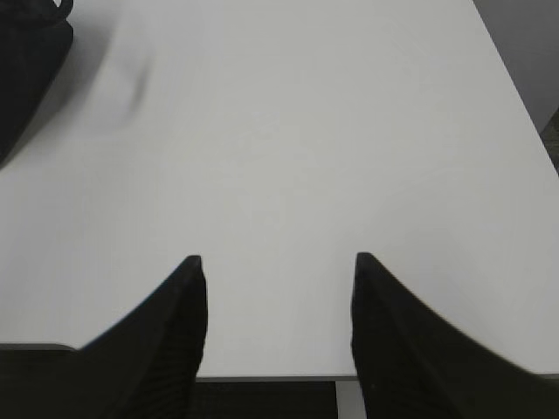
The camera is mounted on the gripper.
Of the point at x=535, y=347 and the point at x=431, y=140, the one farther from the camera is the point at x=431, y=140.
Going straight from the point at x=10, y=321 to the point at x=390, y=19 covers 0.51m.
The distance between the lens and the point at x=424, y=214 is 0.38m.
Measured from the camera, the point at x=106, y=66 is 0.48m away.
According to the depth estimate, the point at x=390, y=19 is 0.54m from the camera.
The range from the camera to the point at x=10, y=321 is 0.32m.
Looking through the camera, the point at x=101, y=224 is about 0.36m away.
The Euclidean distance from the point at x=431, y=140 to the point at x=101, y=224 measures 0.32m.
